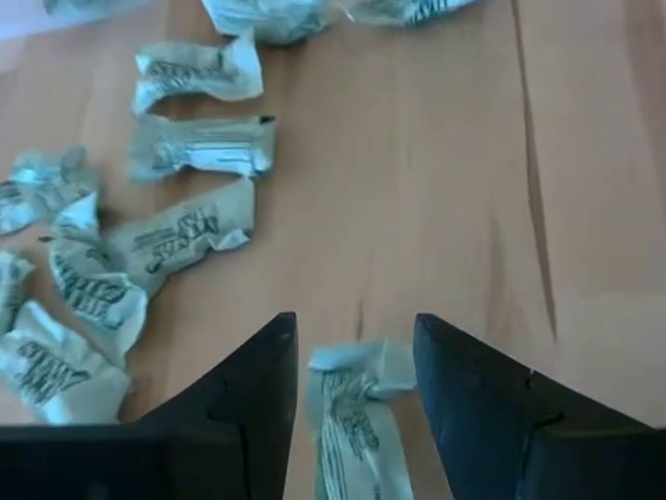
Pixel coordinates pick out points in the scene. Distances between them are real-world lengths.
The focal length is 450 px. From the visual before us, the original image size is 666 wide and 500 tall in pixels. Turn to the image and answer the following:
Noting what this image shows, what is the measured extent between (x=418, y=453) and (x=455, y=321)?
3.8cm

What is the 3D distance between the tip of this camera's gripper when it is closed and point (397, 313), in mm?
31

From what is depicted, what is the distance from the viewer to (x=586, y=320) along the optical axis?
0.127 m

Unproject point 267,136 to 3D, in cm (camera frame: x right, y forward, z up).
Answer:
(-2.3, 15.7, 4.0)

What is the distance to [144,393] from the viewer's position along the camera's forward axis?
0.144 meters

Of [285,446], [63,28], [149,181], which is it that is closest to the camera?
[285,446]

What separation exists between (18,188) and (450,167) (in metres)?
0.167

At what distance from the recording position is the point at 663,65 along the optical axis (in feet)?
0.479

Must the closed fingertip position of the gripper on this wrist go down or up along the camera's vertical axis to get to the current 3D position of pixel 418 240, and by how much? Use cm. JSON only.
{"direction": "up", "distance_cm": 2.3}

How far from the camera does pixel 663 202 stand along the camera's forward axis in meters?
0.133

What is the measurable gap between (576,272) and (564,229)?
1.3 centimetres

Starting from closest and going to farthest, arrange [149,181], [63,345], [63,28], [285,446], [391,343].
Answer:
[285,446] < [391,343] < [63,345] < [149,181] < [63,28]

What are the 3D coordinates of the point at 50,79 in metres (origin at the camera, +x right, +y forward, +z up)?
(-0.128, 0.197, 0.077)

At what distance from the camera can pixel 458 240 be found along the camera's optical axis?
0.462 ft

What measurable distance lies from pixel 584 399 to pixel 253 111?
14.4 cm

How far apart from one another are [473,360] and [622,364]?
0.069 m

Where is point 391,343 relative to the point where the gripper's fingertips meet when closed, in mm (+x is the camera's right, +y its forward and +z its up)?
(10, 15, -6)

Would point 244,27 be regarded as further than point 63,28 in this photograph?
No

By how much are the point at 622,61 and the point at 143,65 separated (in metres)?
0.174

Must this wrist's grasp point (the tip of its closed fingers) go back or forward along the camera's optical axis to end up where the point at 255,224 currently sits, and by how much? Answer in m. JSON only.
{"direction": "forward", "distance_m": 0.046}

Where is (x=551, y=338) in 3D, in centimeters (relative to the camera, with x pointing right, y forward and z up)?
(6.1, 12.7, -2.5)

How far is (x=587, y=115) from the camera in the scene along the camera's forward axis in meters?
0.146

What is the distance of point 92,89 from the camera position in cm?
19.0

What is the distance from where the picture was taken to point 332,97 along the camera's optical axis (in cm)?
16.6

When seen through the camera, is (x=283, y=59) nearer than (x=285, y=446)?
No

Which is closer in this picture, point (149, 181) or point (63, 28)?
point (149, 181)

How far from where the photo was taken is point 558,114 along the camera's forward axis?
14.7cm
